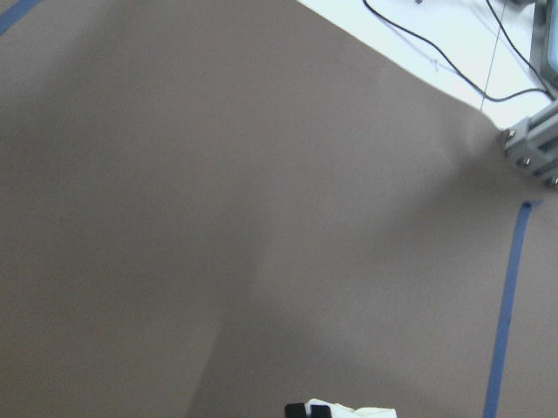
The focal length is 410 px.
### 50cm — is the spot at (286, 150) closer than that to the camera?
yes

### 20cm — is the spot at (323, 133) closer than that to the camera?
no

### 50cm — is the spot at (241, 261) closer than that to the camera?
yes

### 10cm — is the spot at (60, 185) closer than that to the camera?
no

